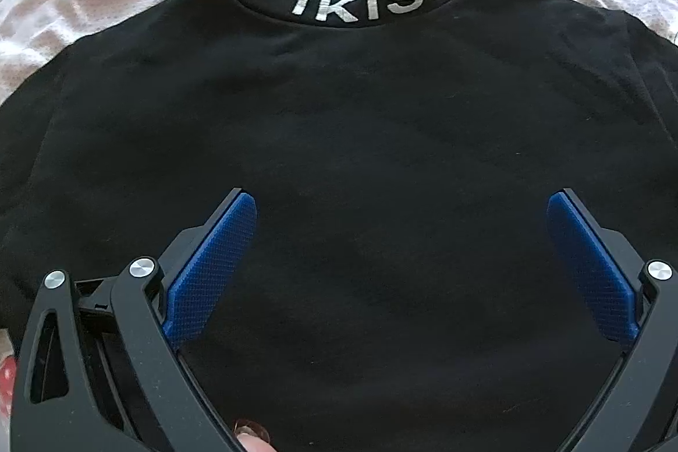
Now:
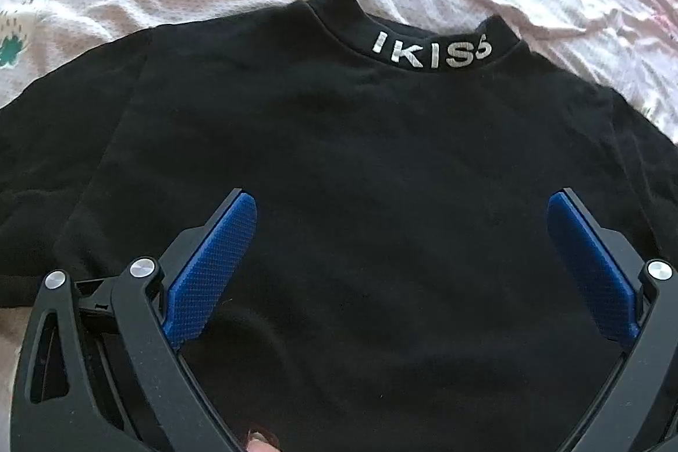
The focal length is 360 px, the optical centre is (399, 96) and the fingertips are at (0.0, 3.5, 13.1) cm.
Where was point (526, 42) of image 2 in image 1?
out of view
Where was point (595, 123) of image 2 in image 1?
[607, 56]
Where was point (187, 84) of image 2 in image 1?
[99, 91]
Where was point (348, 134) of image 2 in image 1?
[273, 114]
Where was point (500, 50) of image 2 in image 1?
out of view
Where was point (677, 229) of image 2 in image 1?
out of view
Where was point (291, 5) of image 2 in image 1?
out of view
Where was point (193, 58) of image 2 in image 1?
[106, 63]
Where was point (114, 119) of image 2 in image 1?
[40, 139]
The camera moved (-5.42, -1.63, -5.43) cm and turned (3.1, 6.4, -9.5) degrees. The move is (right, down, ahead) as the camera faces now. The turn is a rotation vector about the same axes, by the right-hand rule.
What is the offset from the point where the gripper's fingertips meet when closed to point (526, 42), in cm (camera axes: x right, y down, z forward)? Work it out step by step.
In image 1: out of view, so can't triangulate
Estimated depth ≈ 28.1 cm
Right of the camera ≈ 10.5 cm
Down from the camera ≈ -4.5 cm
From the fingertips = (right, down, depth) - fingertips = (10.5, -4.5, 28.1) - (0.0, 3.5, 13.1) = (10.5, -8.0, 15.0) cm
Between the fingers? no
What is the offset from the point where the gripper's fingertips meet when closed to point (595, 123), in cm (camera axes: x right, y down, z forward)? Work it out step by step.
In image 1: (607, 56)
Lens distortion: too large to triangulate
Estimated depth ≈ 26.3 cm
Right of the camera ≈ 16.1 cm
Down from the camera ≈ 2.2 cm
From the fingertips = (right, down, depth) - fingertips = (16.1, 2.2, 26.3) - (0.0, 3.5, 13.1) = (16.1, -1.3, 13.2) cm
Between the fingers? no
